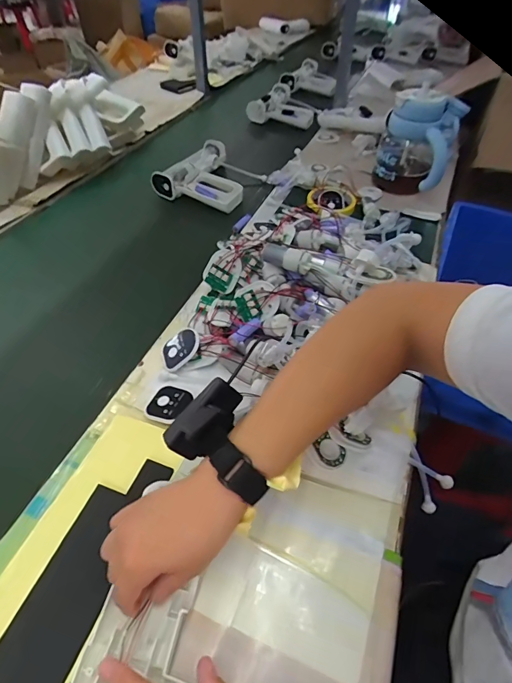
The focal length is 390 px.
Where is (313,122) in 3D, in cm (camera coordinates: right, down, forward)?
(16.2, -62.2, 111.9)

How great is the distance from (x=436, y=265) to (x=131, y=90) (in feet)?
3.961

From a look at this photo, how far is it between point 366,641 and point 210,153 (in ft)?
3.147

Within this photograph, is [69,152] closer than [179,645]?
No

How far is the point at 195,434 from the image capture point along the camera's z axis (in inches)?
11.92

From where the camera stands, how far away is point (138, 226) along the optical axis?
0.901 meters

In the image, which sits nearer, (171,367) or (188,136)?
(171,367)

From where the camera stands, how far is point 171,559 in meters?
0.275

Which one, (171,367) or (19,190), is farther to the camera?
(19,190)

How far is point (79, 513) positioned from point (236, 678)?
0.630 ft

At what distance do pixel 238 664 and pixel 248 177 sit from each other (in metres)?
0.875

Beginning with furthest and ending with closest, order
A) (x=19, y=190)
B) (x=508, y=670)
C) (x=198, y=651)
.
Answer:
(x=19, y=190), (x=198, y=651), (x=508, y=670)

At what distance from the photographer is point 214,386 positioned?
32.8 centimetres

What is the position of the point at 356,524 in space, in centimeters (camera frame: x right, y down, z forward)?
(9.7, 17.8, 38.3)

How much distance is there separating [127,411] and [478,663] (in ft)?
1.243

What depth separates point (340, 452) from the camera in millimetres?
418

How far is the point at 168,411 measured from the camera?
44.2 cm

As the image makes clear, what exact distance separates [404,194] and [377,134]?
0.243 metres

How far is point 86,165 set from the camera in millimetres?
899

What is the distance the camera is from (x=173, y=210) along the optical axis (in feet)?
2.840

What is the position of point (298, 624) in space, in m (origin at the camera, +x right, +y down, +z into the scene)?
(0.035, 0.234, 0.325)

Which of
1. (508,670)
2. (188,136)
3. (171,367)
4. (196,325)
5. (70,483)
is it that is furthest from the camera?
(188,136)

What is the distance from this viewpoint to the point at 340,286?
48.0cm
